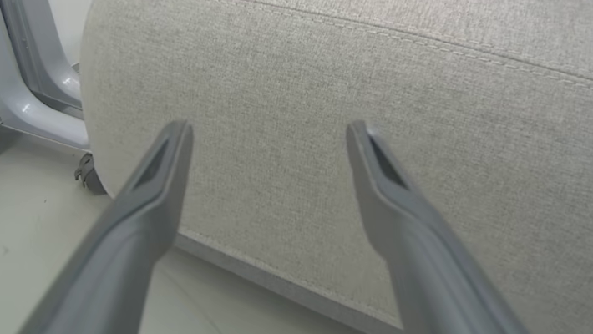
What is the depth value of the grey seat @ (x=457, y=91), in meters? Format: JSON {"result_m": 0.218}
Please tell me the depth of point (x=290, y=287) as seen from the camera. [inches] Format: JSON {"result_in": 14.9}
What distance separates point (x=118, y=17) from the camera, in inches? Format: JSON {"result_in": 11.1}
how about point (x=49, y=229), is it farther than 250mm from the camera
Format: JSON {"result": true}
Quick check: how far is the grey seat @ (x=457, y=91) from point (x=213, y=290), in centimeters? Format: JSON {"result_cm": 35.7}
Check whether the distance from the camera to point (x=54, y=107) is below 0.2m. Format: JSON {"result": false}
